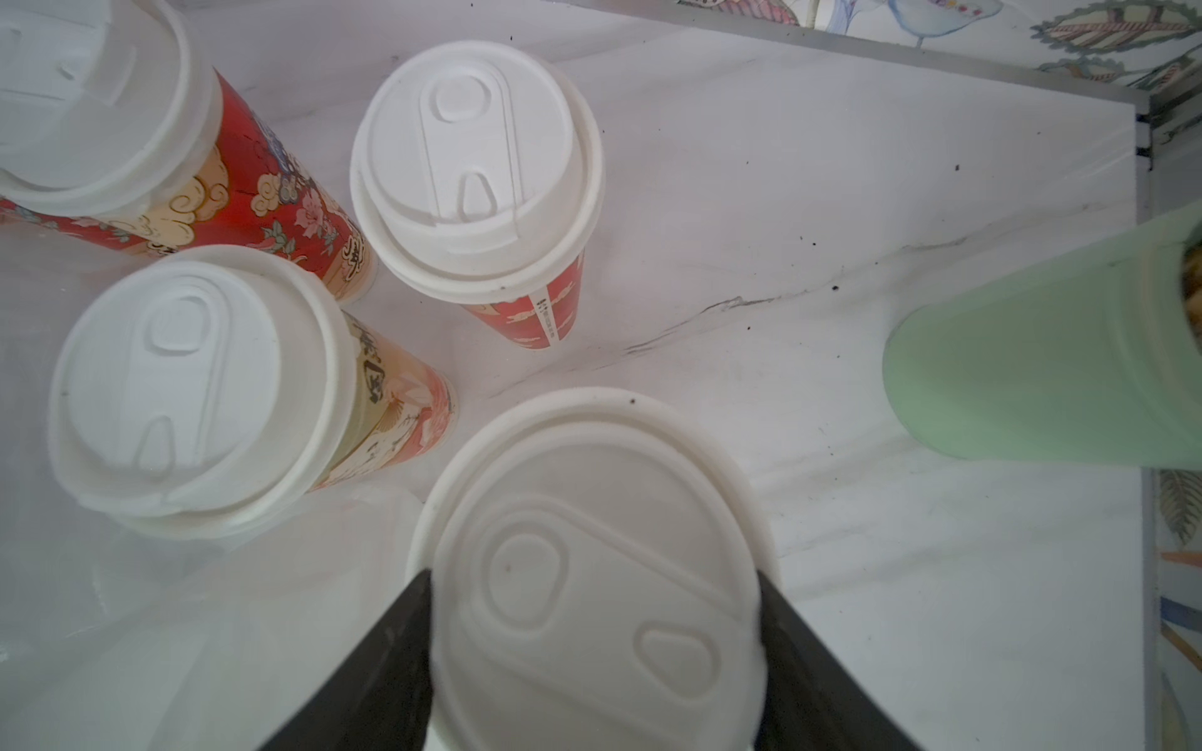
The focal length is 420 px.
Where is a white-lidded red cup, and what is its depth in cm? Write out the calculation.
Position in the image: (477, 165)
Opposite edges: (366, 114), (589, 234)
Apparent size = sqrt((589 - 366)^2 + (234 - 114)^2) = 253 px
Actual size: about 8.2 cm
Depth = focal length * actual size / apparent size = 420 * 8.2 / 253 = 13.6 cm
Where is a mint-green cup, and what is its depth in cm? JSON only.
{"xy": [1053, 366], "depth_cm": 19.6}
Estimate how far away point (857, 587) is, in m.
0.278
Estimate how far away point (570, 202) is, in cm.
13.4
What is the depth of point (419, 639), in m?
0.080
